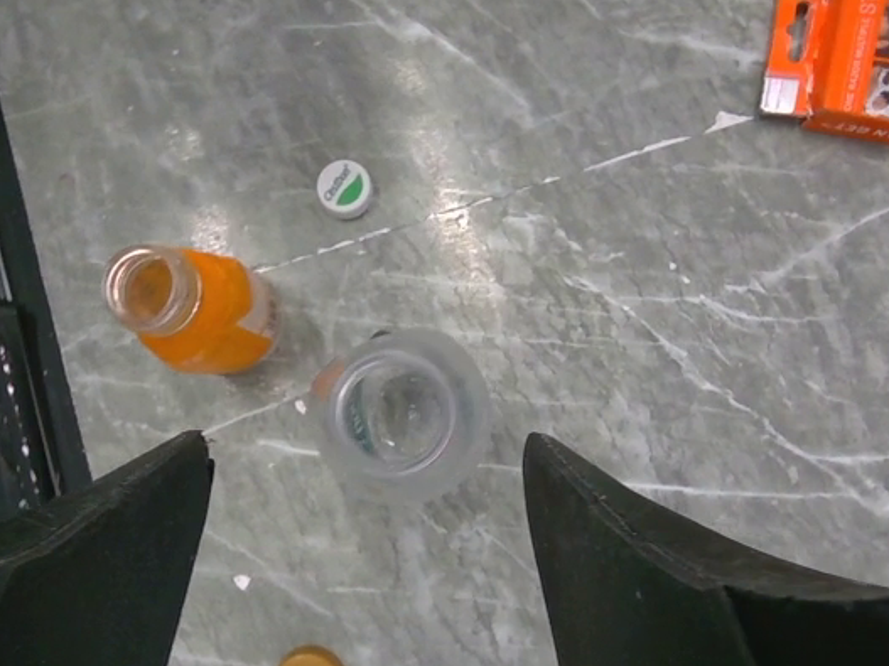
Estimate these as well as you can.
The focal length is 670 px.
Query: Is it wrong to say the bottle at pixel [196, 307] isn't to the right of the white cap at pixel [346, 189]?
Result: No
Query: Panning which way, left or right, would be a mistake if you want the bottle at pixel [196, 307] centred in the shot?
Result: Right
